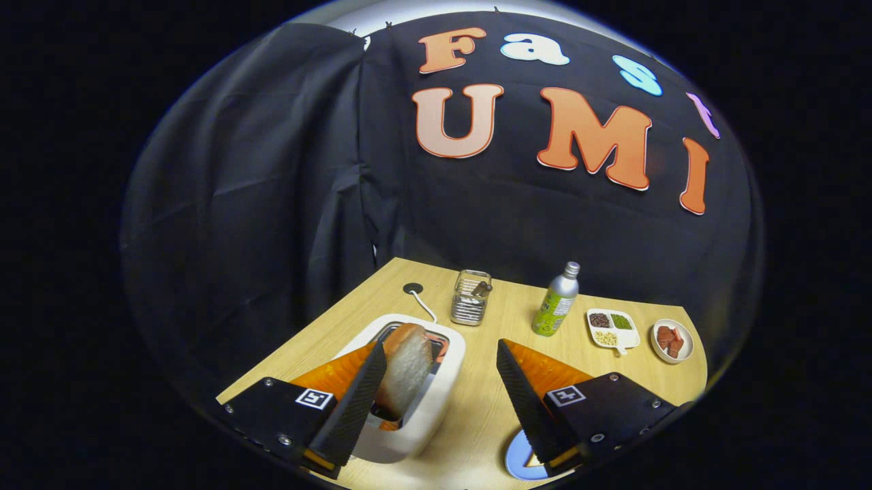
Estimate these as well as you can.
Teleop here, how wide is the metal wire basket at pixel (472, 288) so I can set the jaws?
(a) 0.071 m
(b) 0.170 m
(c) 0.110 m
(a) 0.071 m
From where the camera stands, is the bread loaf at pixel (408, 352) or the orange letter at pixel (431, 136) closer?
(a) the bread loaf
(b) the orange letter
(a) the bread loaf
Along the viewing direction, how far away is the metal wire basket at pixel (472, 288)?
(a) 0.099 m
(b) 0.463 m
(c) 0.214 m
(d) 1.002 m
(b) 0.463 m
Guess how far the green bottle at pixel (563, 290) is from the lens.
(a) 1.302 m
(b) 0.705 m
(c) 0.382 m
(c) 0.382 m
